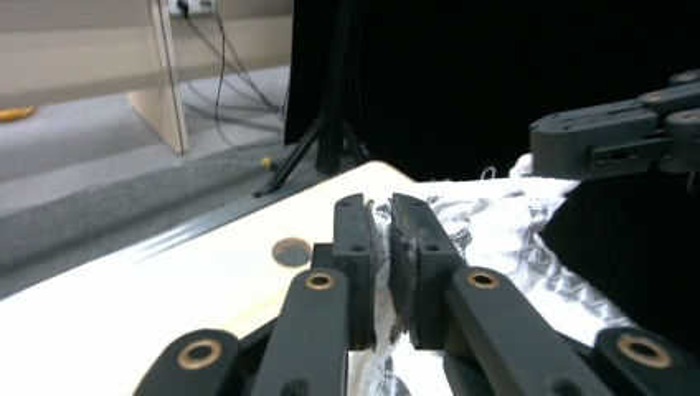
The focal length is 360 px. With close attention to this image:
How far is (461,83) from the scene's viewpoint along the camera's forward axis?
104.5 centimetres

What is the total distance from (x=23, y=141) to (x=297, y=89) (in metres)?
1.164

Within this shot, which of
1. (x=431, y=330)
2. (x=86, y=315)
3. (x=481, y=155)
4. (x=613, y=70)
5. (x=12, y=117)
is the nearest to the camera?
(x=431, y=330)

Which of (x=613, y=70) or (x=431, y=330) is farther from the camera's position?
(x=613, y=70)

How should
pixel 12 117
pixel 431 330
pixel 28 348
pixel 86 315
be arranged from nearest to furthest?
pixel 431 330, pixel 28 348, pixel 86 315, pixel 12 117

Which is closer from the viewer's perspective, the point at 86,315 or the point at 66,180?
the point at 86,315

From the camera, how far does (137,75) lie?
4.251 feet

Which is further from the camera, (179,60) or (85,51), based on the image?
(179,60)

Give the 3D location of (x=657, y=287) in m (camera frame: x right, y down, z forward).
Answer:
(0.695, 0.203, 0.802)

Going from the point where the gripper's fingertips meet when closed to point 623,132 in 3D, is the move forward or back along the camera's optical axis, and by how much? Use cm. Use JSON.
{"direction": "forward", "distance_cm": 2.3}

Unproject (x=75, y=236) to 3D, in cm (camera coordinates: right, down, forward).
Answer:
(-89.0, 12.5, 115.0)

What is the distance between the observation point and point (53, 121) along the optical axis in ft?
5.258

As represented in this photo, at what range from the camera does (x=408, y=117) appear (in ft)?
4.063

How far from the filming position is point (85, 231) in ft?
3.843

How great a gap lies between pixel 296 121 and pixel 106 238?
78.6cm

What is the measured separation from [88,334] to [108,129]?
1.632 meters

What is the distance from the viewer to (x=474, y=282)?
0.225 ft

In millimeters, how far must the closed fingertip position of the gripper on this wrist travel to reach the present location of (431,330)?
42

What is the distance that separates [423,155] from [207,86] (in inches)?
57.40

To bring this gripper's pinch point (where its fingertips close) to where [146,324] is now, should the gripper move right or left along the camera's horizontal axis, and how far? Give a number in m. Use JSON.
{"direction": "left", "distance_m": 0.202}

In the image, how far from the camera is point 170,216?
1.286m

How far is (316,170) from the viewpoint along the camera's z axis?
5.426 ft

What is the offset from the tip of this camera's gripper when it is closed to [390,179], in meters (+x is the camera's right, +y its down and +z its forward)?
(0.055, -0.039, 0.466)

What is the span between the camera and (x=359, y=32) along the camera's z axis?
123.8 centimetres

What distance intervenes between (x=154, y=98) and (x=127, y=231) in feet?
2.109

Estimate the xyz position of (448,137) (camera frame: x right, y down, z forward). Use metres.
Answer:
(0.311, -0.192, 1.137)

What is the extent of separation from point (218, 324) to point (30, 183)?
55.35 inches
